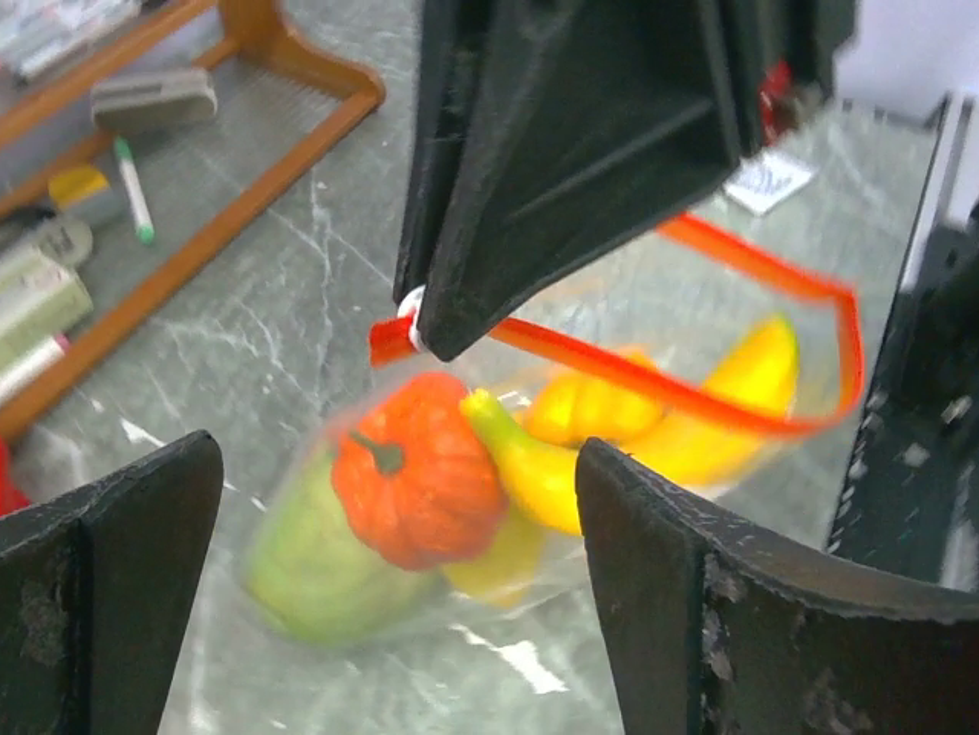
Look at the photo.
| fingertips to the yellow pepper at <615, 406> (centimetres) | 13 |
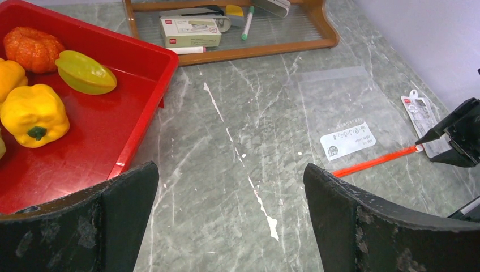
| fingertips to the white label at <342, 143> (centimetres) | 42 |
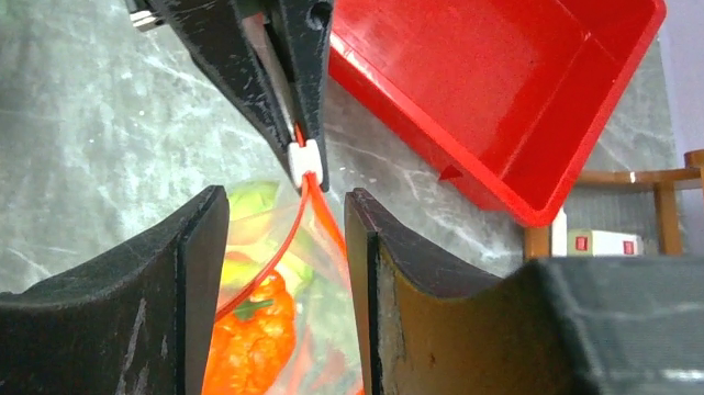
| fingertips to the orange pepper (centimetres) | 12 |
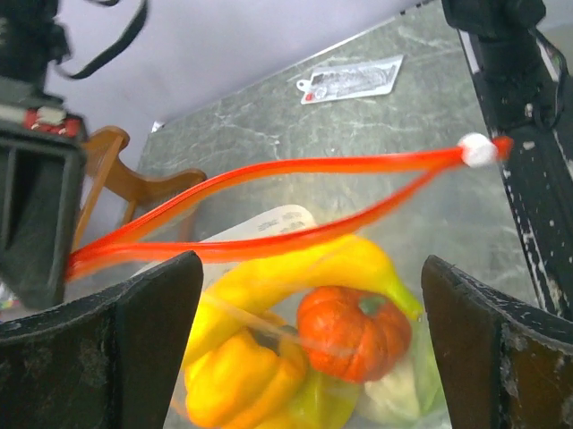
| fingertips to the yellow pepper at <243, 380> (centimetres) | 14 |
